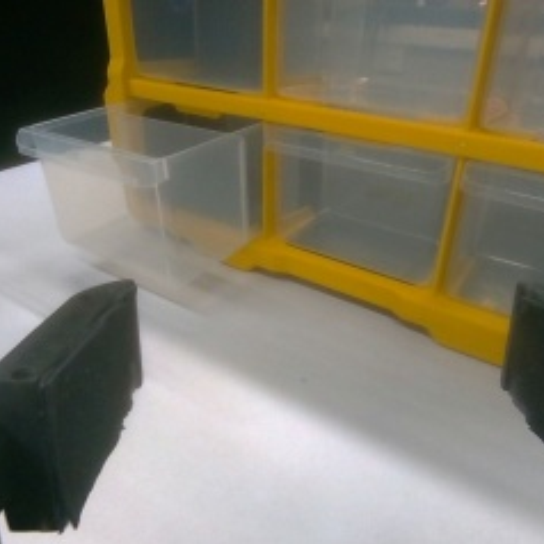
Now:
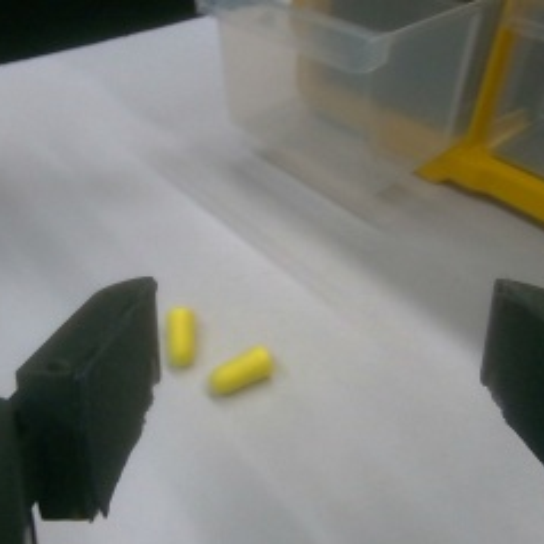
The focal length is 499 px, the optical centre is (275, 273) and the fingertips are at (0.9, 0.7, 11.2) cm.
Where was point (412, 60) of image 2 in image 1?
[194, 176]
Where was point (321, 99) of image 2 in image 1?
[145, 215]
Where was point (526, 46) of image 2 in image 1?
[294, 161]
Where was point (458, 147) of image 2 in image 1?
[257, 239]
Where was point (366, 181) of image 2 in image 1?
[179, 272]
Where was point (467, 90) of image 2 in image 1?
[251, 195]
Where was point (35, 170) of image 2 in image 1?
out of view
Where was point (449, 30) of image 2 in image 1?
[221, 153]
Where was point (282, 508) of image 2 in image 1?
out of view
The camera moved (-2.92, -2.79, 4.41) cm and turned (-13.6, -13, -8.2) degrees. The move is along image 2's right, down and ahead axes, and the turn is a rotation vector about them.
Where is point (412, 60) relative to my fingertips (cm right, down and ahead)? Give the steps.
Same point in image 1: (194, 176)
Lens distortion: small
Without the rotation = (194, 176) rotated by (13.6, 13, 8.2) degrees = (331, 43)
Parallax in x = 331 − 412 = -81 px
Pixels from centre = 331 − 275 = 56 px
Depth = (focal length × move right − pixels from centre × move ahead) / parallax = (499 × (-2.92) − 56 × 4.41) / (-81) = (-1457.08 − 246.96) / (-81) = -1704.04 / (-81) = 21.0 cm
Right of the camera = (x − centre x) × depth / focal length = (412 − 275) × 21.0 / 499 = 5.8 cm
Down from the camera = (y − centre y) × depth / focal length = (60 − 273) × 21.0 / 499 = -9.0 cm
Offset = (right, down, depth) − fingertips = (5.8, -9.0, 21.0) − (0.9, 0.7, 11.2) = (4.9, -9.7, 9.8) cm
Would the fingertips close on that exact spot? no
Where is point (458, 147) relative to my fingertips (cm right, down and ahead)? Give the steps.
Same point in image 1: (257, 239)
Lens distortion: small
Without the rotation = (257, 239) rotated by (13.6, 13, 8.2) degrees = (388, 120)
Parallax in x = 388 − 458 = -70 px
Pixels from centre = 388 − 275 = 113 px
Depth = (focal length × move right − pixels from centre × move ahead) / parallax = (499 × (-2.92) − 113 × 4.41) / (-70) = (-1457.08 − 498.33) / (-70) = -1955.41 / (-70) = 27.9 cm
Right of the camera = (x − centre x) × depth / focal length = (458 − 275) × 27.9 / 499 = 10.2 cm
Down from the camera = (y − centre y) × depth / focal length = (147 − 273) × 27.9 / 499 = -7.0 cm
Offset = (right, down, depth) − fingertips = (10.2, -7.0, 27.9) − (0.9, 0.7, 11.2) = (9.3, -7.7, 16.7) cm
Would the fingertips close on that exact spot? no
